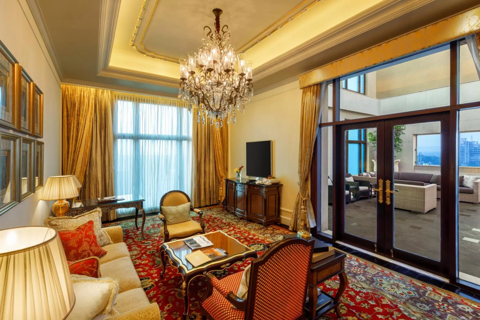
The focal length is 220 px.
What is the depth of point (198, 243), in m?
2.807
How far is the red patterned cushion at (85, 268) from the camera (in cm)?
163.4
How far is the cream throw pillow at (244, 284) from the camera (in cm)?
149.6
